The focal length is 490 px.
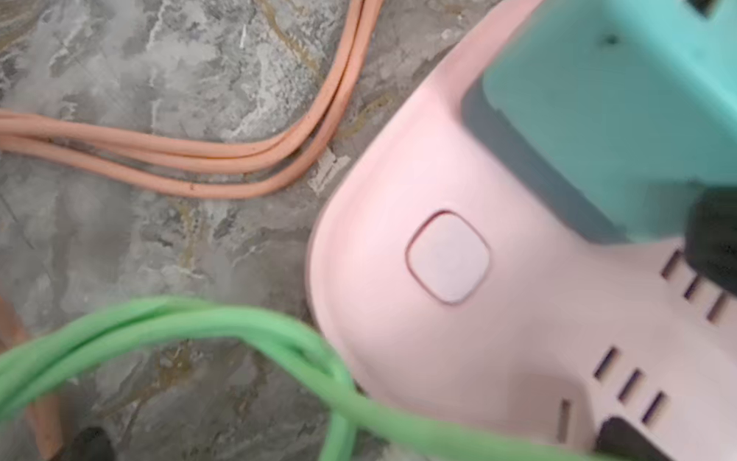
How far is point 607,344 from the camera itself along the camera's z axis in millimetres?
106

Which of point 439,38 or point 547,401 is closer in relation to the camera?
point 547,401

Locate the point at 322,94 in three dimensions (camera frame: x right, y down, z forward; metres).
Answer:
(-0.012, -0.033, 0.123)

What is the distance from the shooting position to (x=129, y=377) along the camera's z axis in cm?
12.2

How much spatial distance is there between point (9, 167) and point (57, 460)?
70mm

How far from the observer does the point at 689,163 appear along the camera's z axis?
2.63 inches

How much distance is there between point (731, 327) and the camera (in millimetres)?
110

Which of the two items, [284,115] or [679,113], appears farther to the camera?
[284,115]

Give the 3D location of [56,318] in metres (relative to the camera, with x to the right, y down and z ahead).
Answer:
(-0.075, 0.019, 0.119)

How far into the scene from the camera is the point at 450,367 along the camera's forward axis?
101 mm

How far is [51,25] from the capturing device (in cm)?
12.1

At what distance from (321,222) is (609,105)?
0.054 metres

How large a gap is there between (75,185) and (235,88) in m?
0.045

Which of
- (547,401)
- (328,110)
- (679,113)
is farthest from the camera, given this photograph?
(328,110)

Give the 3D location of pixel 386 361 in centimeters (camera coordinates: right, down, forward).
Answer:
(0.3, 2.3, 10.0)

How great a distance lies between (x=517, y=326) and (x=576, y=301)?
0.013 meters

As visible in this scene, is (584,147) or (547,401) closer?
(584,147)

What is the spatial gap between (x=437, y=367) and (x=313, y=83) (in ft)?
0.242

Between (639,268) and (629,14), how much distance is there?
0.210 feet

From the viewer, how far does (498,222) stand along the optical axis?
10.3 cm

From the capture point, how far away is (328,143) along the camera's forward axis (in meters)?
0.130

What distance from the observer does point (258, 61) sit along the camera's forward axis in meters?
0.128

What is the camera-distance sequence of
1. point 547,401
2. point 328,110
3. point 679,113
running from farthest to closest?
point 328,110
point 547,401
point 679,113
